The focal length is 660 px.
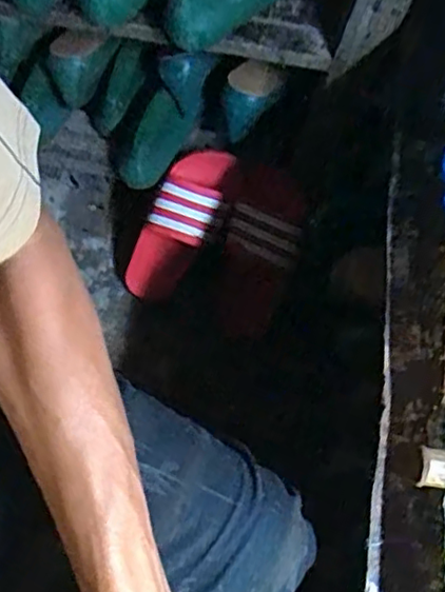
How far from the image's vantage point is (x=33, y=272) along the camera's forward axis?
35.1 cm

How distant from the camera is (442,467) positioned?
418 millimetres

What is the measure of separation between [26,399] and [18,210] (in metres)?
0.104

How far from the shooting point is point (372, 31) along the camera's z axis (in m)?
0.740

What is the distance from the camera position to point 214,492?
1.479 ft

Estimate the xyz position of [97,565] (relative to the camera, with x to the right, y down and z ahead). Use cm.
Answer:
(-6.7, 14.4, 34.0)

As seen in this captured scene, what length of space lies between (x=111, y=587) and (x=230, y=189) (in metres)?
0.717

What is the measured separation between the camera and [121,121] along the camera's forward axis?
92.8 centimetres

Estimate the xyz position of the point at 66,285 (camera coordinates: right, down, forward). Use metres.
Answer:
(-0.088, -0.005, 0.365)

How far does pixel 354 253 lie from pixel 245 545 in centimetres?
50.1

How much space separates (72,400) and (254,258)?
0.646 metres

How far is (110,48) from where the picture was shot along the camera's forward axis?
87.5 cm

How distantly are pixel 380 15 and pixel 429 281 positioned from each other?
33.2 cm

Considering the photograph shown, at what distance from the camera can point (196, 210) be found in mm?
966

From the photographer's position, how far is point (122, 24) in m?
0.745

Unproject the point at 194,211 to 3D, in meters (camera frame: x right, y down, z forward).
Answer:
(-0.043, -0.123, 0.966)

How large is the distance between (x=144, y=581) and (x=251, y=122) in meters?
0.689

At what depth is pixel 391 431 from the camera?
0.522 meters
